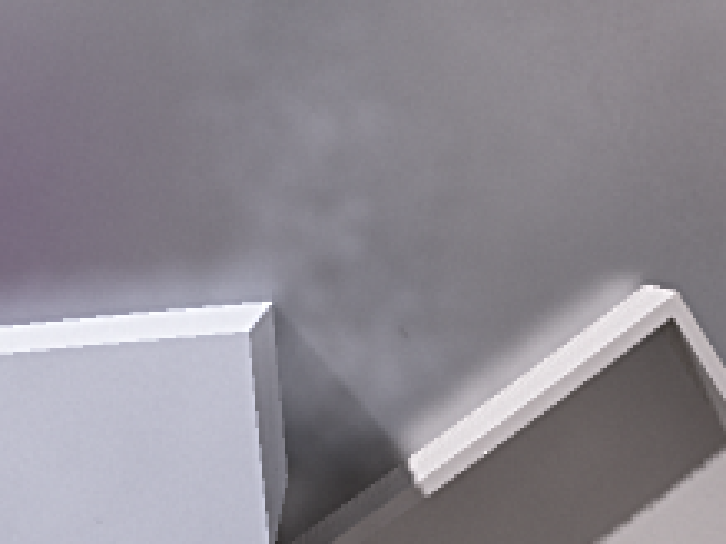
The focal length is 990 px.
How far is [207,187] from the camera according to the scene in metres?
0.207

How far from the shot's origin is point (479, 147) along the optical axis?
0.208 m

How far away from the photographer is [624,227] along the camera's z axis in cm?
21.0

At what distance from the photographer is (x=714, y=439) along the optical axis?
8.25 inches

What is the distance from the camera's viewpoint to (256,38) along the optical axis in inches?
8.09

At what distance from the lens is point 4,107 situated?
0.671 feet
